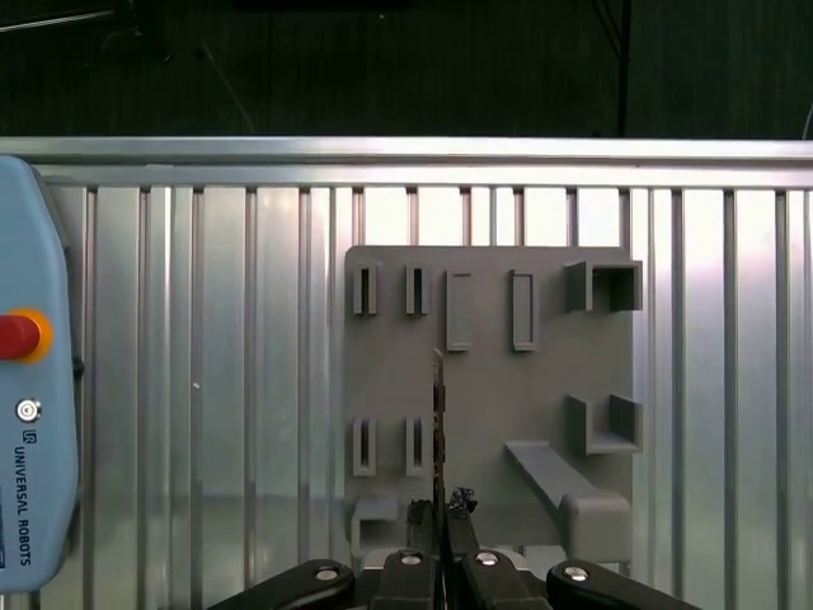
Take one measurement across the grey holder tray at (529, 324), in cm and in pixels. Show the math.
Actual size ≈ 20.0 cm
Opposite edges: (346, 404), (639, 404)
Apparent size = 639 - 346 = 293 px
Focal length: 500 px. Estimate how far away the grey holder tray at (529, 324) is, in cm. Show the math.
Depth = focal length * actual size / apparent size = 500 * 20.0 / 293 = 34.1 cm
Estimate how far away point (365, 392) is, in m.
0.363
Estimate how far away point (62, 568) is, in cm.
36.5
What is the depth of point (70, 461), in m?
0.334
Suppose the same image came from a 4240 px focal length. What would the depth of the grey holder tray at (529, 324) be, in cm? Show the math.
Depth = focal length * actual size / apparent size = 4240 * 20.0 / 293 = 289.4 cm
